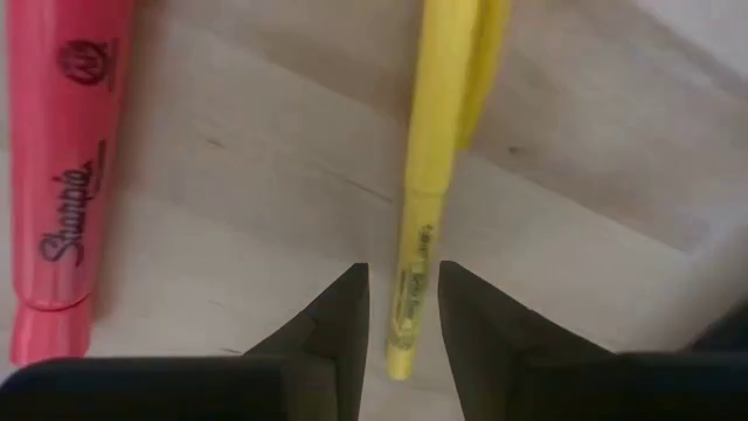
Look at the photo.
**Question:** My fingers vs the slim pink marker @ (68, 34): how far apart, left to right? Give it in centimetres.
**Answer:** Something like 6.5 cm to the left.

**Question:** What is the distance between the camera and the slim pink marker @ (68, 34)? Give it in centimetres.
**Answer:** Roughly 6.8 cm from the viewpoint.

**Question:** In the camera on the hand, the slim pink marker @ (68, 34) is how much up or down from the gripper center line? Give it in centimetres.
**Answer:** 6.2 cm up relative to the gripper axis.

